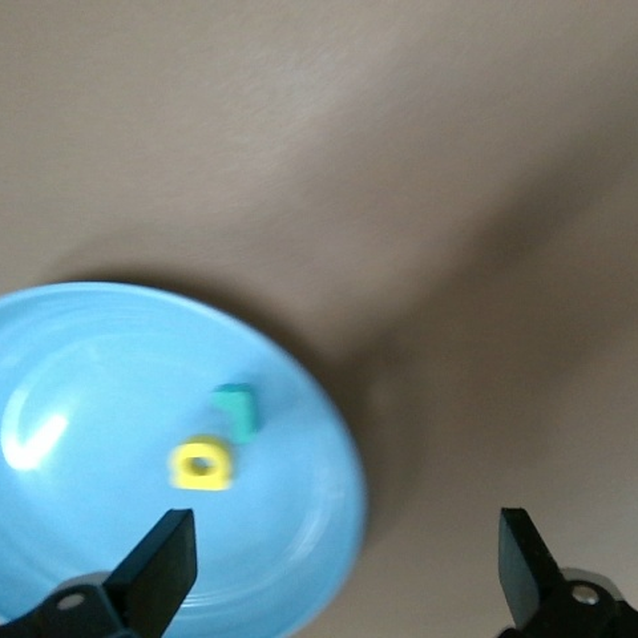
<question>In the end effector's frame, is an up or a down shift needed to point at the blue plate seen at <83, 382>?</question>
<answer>up</answer>
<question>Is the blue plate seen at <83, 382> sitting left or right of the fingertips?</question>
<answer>left</answer>
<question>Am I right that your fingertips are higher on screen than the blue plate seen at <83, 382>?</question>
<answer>no</answer>
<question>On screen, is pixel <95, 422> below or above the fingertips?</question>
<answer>above</answer>
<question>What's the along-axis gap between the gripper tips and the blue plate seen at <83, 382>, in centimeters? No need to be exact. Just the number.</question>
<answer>6</answer>
